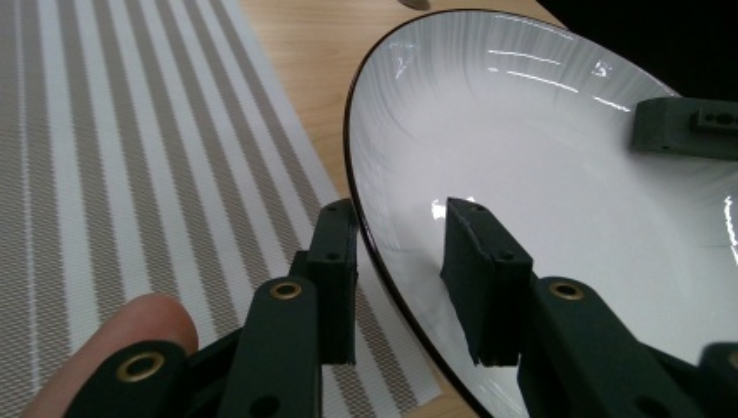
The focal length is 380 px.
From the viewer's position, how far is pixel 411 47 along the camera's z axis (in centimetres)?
16.0

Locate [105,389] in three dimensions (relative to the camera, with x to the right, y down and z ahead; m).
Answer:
(-0.035, 0.024, 0.049)

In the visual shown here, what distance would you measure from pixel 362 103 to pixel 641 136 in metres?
0.14

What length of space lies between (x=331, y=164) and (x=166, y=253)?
4.70 inches

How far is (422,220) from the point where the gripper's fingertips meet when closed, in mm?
21

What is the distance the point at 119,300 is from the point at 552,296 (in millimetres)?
189

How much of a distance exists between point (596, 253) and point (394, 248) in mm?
102

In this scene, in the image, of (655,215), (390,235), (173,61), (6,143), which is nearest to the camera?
(390,235)

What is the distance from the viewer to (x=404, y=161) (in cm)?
14.6

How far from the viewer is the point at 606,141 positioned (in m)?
0.18

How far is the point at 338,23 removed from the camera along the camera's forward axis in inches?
15.10

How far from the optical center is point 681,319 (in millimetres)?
141

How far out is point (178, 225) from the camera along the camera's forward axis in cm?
20.7

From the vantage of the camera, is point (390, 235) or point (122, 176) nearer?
point (390, 235)

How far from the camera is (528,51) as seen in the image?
0.18 meters

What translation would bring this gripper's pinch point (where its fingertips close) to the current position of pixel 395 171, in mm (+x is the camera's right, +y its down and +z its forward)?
(0, -21, 26)

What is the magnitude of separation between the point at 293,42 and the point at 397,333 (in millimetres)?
270

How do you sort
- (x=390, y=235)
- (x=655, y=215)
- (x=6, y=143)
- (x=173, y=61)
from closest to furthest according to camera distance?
1. (x=390, y=235)
2. (x=655, y=215)
3. (x=6, y=143)
4. (x=173, y=61)

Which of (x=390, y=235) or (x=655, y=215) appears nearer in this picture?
(x=390, y=235)

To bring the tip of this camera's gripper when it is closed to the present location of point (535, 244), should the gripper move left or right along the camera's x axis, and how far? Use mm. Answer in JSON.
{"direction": "right", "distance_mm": 59}

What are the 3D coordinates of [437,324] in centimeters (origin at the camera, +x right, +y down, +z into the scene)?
(1.7, 2.9, 9.6)

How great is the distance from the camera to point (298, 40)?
1.132ft

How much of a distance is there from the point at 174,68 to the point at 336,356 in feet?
0.91

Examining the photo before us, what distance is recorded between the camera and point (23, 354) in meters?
0.15

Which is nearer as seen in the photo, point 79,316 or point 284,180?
point 79,316

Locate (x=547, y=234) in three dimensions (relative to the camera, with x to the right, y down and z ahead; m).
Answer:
(0.076, 0.011, 0.161)

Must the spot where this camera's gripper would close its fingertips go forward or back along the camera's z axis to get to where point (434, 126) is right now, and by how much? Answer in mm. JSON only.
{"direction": "forward", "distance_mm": 51}
